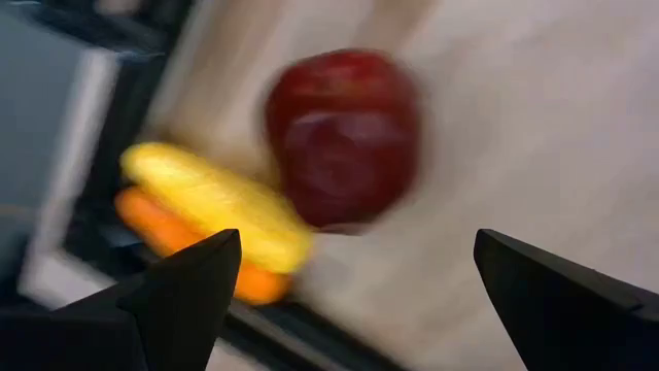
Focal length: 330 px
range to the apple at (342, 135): 12.7 cm
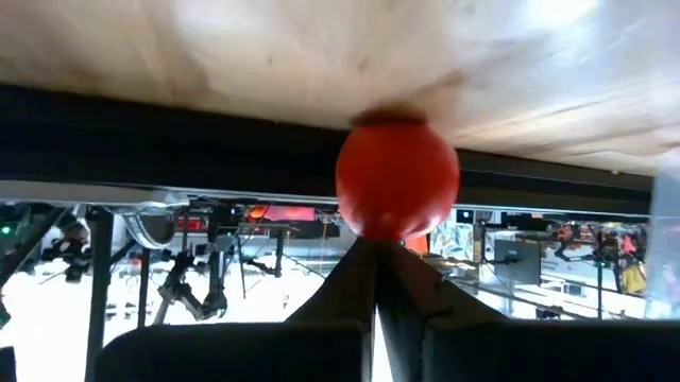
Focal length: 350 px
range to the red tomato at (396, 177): 8.2 cm
